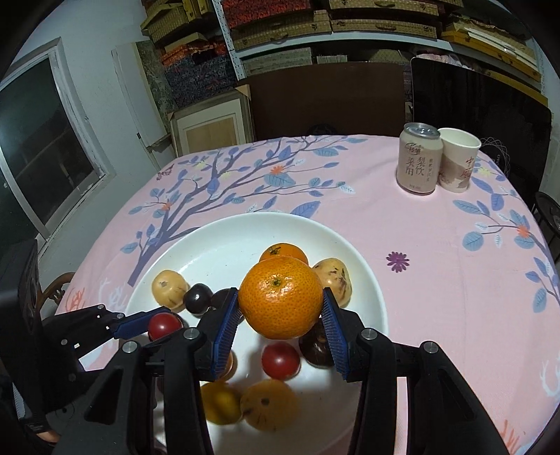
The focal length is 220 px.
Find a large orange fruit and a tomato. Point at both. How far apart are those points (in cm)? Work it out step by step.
Large orange fruit: pixel (280, 293), depth ≈ 10.2 cm
Tomato: pixel (280, 357), depth ≈ 13.8 cm
Difference in the image plane ≈ 5.9 cm
Depth difference = 13.8 − 10.2 = 3.6 cm
Distance = √(difference in the image plane² + depth difference²) = √(5.9² + 3.6²) = 6.9 cm
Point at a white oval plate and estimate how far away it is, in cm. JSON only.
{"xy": [216, 254], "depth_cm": 24.9}
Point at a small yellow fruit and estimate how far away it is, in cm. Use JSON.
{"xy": [220, 398], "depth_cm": 11.3}
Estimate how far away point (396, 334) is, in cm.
15.5
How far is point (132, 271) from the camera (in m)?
0.282
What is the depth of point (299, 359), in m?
0.140
